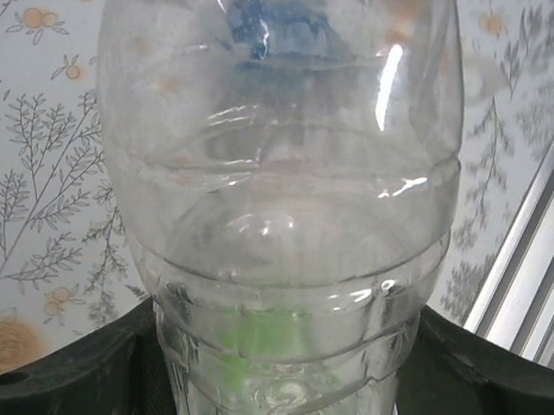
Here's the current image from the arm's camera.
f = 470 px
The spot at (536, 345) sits 0.323 meters from the camera.
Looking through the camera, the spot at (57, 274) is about 0.289 meters away.
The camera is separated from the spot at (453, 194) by 0.322 meters.
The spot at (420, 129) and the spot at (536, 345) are 0.174 meters apart.
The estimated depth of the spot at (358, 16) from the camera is 0.322 meters.
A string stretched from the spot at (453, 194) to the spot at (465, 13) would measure 0.134 meters.
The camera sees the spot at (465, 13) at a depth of 0.342 meters.
